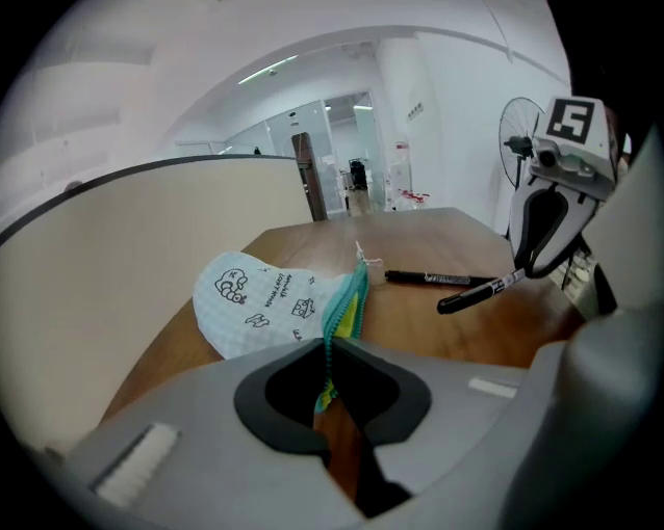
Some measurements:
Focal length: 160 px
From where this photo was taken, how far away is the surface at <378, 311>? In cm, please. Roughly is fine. 15
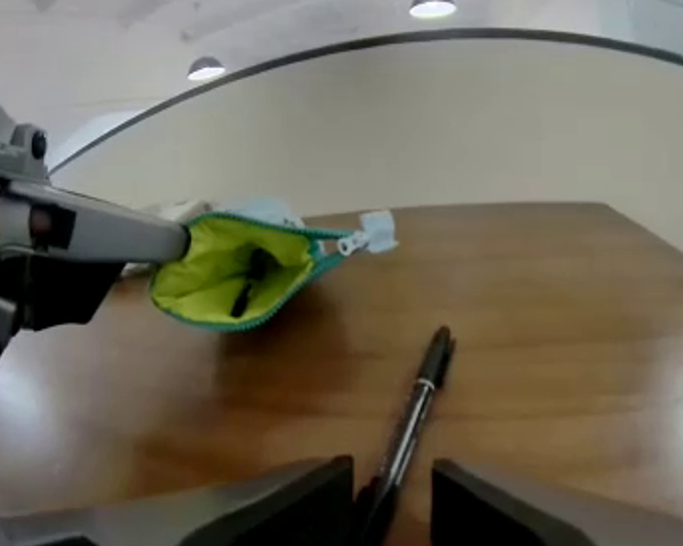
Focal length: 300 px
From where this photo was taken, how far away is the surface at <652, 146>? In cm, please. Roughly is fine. 32
